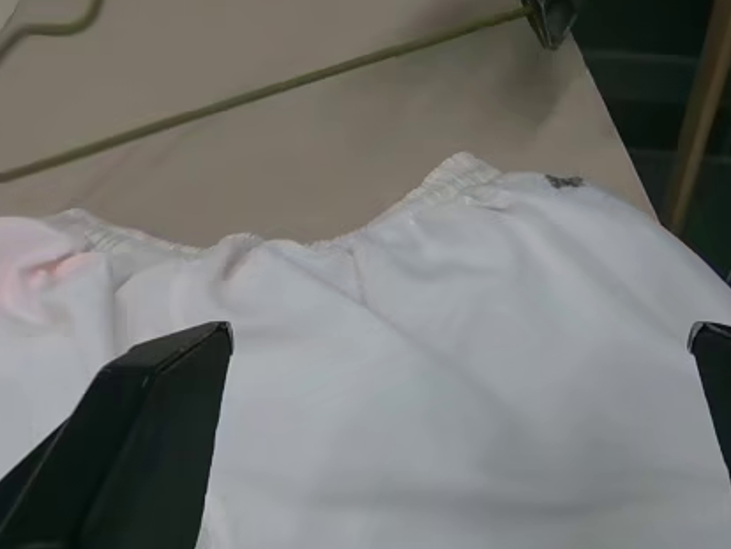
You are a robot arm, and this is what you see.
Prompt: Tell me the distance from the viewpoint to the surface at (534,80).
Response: ~0.386 m

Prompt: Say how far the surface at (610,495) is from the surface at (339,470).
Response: ~0.084 m

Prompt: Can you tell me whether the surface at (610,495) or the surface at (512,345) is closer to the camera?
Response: The surface at (610,495)

